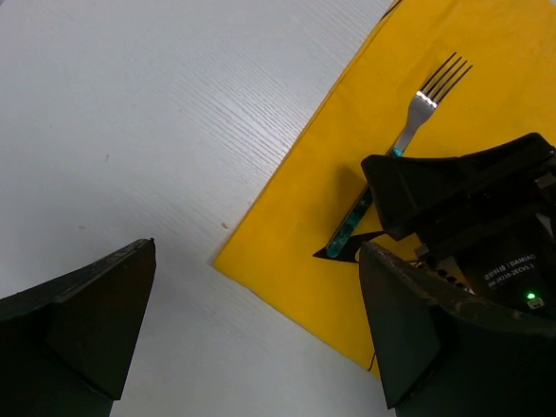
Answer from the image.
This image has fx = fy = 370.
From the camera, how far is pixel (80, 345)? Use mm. 92 mm
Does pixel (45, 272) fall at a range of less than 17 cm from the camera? nope
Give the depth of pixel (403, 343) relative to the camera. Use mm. 102 mm
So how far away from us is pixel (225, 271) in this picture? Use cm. 33.3 cm
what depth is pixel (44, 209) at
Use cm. 30.7 cm
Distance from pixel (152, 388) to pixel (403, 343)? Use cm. 30.1 cm
